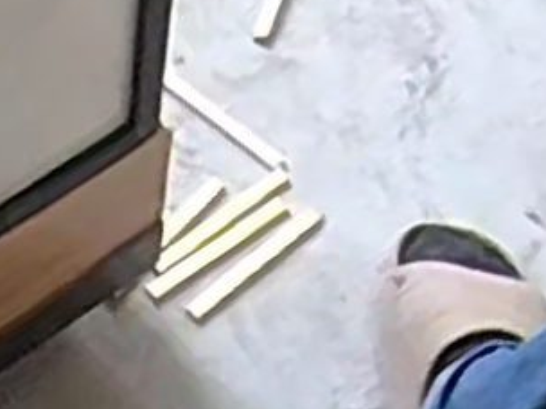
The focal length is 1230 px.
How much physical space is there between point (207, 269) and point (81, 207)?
0.574 ft

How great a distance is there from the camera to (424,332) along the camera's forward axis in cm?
87.5

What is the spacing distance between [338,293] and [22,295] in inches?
10.26

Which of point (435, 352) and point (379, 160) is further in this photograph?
point (379, 160)

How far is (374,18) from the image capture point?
3.620ft

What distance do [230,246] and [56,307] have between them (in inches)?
6.75

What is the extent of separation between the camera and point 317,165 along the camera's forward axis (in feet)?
3.34

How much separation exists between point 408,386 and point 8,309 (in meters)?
0.28

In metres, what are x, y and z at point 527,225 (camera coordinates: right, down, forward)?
(0.196, 0.018, 1.018)

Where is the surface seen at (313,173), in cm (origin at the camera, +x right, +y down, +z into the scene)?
(3.1, -2.5, 101.3)

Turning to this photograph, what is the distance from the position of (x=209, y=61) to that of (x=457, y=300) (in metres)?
0.31

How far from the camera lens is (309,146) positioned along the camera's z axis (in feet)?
3.37

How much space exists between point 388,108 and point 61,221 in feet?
1.18

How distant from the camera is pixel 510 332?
0.83 m

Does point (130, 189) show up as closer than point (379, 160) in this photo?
Yes

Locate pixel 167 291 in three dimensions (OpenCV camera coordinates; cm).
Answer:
(-7.9, 6.5, 93.0)

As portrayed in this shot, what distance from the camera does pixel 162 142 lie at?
2.554 ft

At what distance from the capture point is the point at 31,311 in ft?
2.71

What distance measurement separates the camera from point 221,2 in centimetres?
107.1

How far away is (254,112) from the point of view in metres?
1.03
